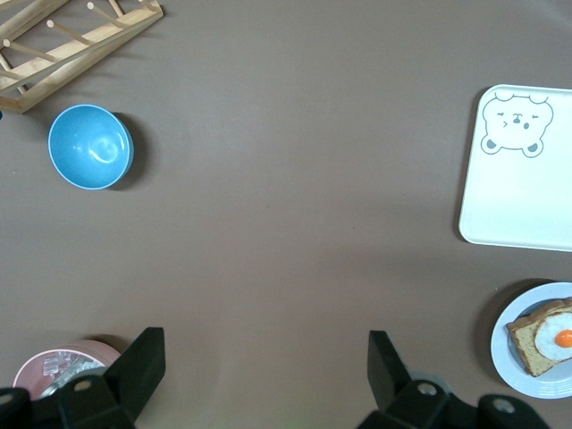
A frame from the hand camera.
[request] From where this photo was taken, how far away is the spot at pixel column 213, row 97? Use inches.
[reply] 23.1 in.
[request] So how far away from us is the plate at column 505, row 344 in this picture? Use inches.
[reply] 24.0 in.
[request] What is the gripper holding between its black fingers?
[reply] Nothing
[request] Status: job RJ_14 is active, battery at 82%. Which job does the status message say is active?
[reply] The active job is RJ_14.
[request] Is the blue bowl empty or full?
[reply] Empty
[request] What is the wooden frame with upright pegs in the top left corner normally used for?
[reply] It is normally used for holding dishes upright so they can dry.
